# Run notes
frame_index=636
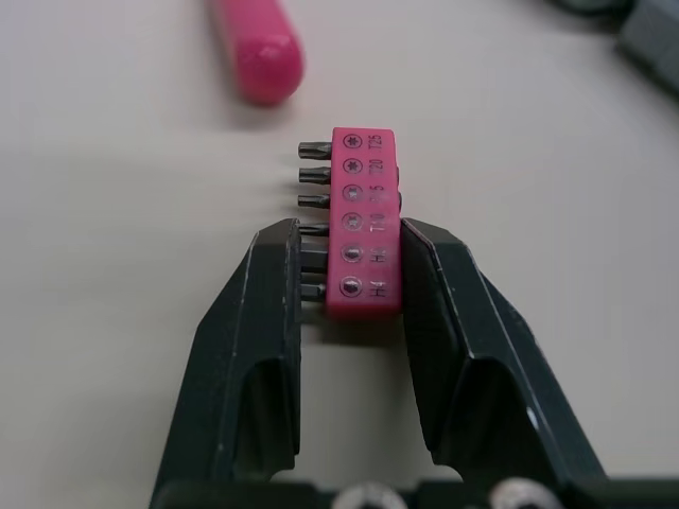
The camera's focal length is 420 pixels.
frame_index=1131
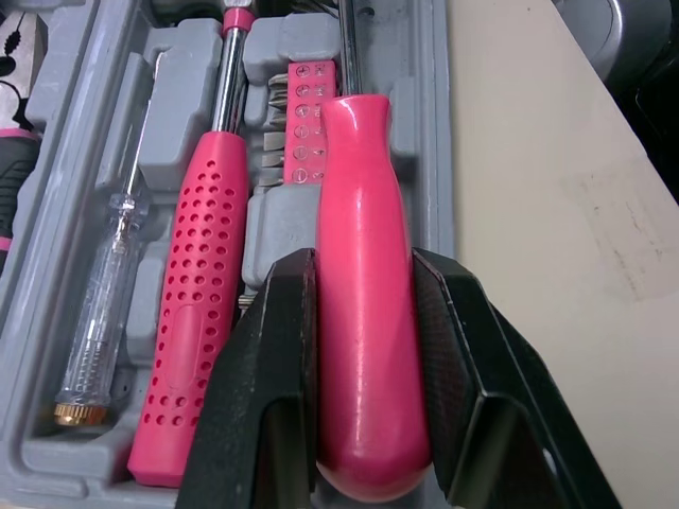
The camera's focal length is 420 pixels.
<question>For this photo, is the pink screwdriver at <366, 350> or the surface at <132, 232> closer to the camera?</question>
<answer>pink screwdriver at <366, 350></answer>
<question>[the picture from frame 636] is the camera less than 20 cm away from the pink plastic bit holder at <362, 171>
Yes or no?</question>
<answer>yes</answer>
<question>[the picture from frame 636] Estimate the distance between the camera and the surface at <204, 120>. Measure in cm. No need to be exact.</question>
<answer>12</answer>
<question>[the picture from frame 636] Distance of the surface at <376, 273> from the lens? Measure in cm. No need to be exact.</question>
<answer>9</answer>
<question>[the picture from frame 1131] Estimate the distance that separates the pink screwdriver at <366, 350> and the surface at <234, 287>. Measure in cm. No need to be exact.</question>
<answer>5</answer>
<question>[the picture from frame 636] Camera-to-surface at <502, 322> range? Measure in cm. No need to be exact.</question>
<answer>6</answer>
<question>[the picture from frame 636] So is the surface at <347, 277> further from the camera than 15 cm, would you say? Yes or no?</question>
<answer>no</answer>
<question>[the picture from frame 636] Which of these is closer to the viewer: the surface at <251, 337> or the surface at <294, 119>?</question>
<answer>surface at <251, 337></answer>
